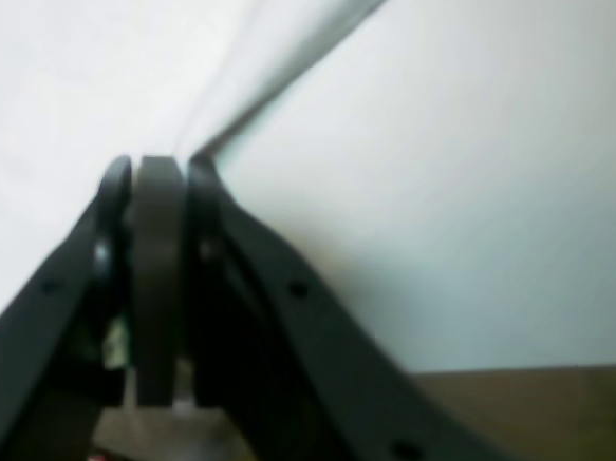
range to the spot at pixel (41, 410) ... 62 mm
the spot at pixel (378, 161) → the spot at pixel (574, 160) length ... 37 mm
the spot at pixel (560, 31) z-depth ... 126 mm
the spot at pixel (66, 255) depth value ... 85 mm
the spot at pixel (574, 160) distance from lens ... 129 mm
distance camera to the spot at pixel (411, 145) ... 129 mm
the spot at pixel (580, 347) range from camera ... 136 mm
